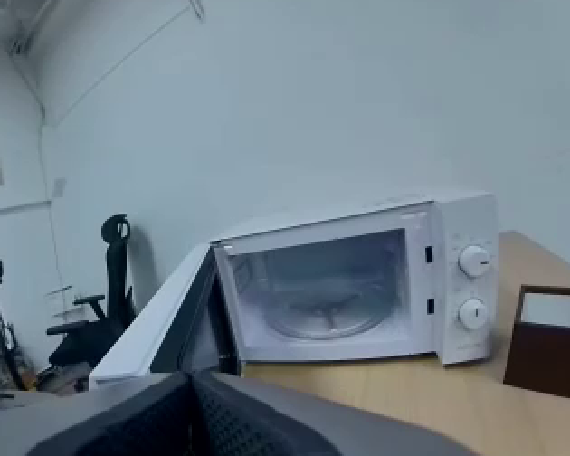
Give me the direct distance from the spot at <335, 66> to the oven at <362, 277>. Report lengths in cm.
I get 93 centimetres.
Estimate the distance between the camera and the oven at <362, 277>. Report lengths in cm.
Close to 72 centimetres.
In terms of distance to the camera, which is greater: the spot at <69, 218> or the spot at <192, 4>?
I think the spot at <69, 218>.
